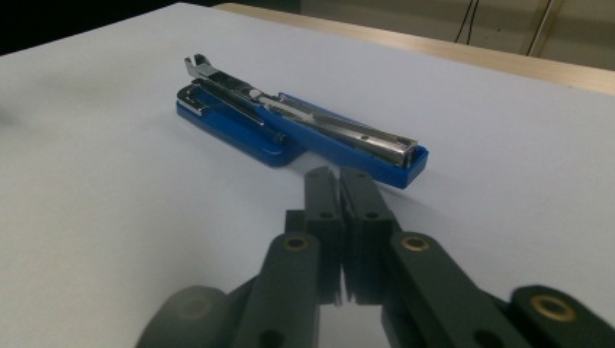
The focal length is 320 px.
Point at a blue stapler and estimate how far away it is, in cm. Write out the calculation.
Pixel: (274, 126)
Edge pixels: (285, 164), (309, 103)
Apparent size = sqrt((309 - 285)**2 + (164 - 103)**2) = 66 px
True size ~ 4.3 cm
Depth = focal length * true size / apparent size = 320 * 4.3 / 66 = 20.8 cm
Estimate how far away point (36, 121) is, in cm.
28.3
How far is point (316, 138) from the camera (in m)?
0.183
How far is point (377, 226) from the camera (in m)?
0.073
